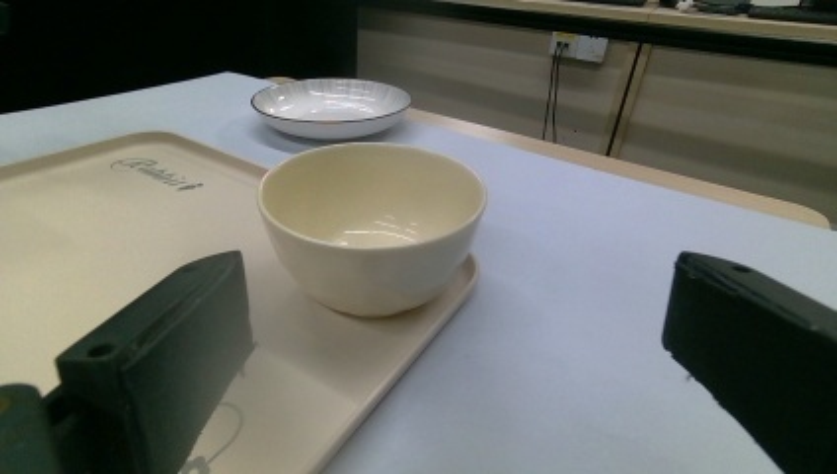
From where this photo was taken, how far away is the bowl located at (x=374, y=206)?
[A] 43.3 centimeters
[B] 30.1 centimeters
B
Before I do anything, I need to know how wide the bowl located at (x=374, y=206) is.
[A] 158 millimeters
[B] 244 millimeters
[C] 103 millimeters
C
